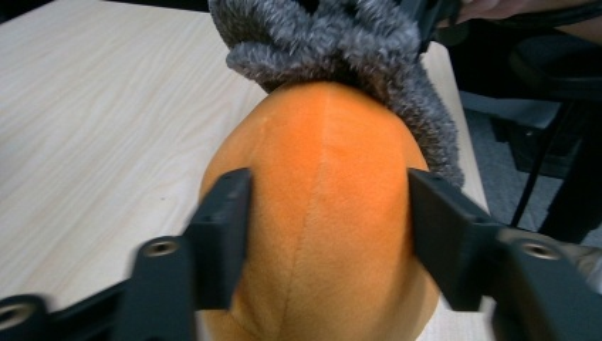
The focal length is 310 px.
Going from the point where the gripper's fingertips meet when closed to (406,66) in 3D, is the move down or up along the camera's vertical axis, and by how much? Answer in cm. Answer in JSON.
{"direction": "up", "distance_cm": 4.7}

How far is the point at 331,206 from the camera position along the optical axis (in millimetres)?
81

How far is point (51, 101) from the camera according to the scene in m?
0.304

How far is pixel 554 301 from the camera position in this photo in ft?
0.167

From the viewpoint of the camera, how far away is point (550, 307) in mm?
50

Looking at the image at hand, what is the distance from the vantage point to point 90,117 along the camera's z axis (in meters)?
0.289

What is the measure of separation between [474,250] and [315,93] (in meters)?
0.063

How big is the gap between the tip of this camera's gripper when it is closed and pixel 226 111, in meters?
0.217

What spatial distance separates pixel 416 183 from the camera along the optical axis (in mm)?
91

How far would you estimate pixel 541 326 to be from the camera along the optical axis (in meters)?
0.049

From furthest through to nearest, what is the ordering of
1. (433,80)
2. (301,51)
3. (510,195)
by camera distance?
1. (510,195)
2. (433,80)
3. (301,51)

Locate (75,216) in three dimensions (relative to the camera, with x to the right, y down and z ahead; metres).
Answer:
(-0.158, 0.032, 0.215)

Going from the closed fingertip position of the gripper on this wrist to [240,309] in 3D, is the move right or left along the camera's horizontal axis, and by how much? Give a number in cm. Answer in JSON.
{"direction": "left", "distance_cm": 2.6}

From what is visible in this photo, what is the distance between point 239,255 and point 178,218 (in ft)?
0.510

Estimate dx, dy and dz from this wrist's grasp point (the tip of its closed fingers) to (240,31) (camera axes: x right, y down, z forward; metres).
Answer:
(-0.037, -0.070, 0.025)

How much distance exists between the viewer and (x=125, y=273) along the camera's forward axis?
0.619 ft

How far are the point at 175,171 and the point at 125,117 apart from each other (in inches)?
3.69

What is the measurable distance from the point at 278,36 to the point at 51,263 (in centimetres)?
19.6

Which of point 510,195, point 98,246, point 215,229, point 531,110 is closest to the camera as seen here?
point 215,229

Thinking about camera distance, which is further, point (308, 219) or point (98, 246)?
point (98, 246)

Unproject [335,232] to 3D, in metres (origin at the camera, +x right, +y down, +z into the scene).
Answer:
(0.009, 0.016, 0.080)

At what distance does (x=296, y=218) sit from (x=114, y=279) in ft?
0.535

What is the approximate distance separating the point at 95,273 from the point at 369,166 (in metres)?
0.188

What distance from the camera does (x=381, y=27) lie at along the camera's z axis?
112mm

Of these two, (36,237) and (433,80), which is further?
(433,80)

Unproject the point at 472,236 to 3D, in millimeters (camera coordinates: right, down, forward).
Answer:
(38, 15, 68)
